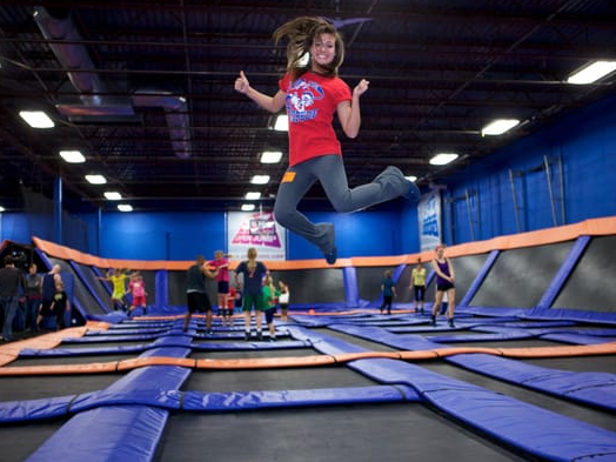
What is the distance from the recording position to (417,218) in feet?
65.6

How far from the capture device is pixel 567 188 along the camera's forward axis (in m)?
12.4

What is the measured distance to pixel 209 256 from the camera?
1986 cm

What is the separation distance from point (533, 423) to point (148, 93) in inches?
381

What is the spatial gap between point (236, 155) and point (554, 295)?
9952 mm

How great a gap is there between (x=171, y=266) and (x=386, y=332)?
39.2 ft

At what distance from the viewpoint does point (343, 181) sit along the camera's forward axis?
1.57 meters

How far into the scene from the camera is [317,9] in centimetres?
780

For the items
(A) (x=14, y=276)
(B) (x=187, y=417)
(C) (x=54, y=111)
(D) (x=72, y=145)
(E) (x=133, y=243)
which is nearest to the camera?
(B) (x=187, y=417)

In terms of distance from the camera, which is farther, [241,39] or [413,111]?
[413,111]

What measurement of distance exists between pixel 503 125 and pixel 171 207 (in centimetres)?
1301

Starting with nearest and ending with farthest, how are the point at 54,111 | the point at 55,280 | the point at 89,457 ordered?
the point at 89,457 → the point at 55,280 → the point at 54,111

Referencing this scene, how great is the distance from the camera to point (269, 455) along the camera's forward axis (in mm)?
2150

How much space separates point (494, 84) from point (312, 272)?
874 cm

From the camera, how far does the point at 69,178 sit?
59.7 ft

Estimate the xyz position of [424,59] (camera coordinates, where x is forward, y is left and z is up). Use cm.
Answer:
(1056, -237, 348)

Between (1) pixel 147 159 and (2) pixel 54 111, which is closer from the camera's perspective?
(2) pixel 54 111

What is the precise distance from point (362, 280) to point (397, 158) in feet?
13.8

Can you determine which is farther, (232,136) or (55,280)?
(232,136)

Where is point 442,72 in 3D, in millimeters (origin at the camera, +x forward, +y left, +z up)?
(10952, -2834, 3340)

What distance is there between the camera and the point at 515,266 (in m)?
11.2

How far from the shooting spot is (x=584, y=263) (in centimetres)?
903

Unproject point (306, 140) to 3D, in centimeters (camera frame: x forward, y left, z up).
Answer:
(161, 1, 28)
